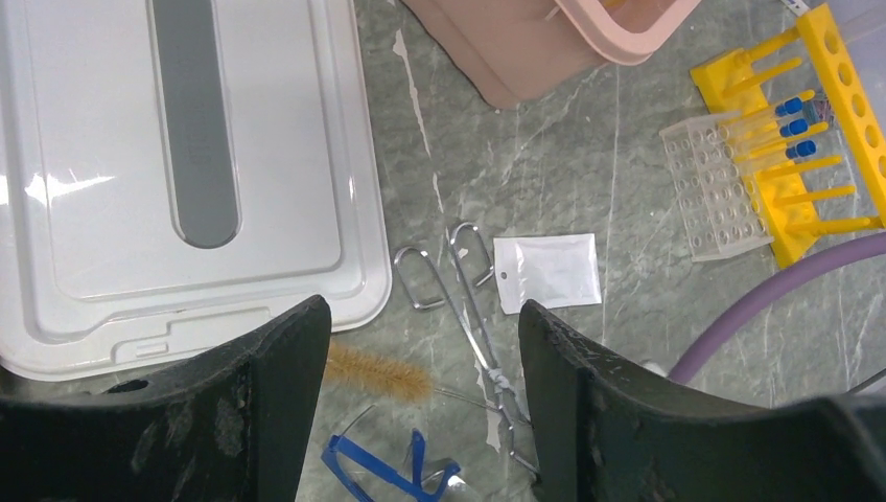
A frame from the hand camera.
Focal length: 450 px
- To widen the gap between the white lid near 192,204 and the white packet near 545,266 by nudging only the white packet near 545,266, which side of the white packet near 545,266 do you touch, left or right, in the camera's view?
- left
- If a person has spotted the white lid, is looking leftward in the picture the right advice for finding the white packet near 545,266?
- no
